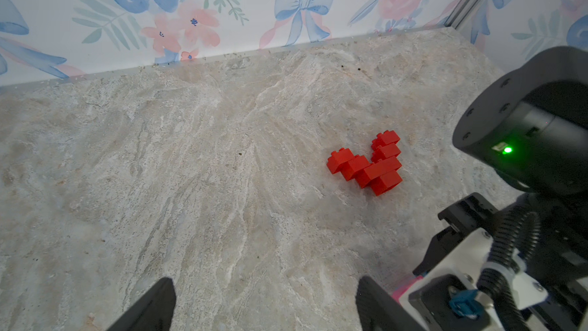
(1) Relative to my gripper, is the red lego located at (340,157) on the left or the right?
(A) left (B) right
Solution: B
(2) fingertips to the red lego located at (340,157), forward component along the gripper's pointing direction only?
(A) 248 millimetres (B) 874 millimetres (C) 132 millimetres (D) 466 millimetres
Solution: A
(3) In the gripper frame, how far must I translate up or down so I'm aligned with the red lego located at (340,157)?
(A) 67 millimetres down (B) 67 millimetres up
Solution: A
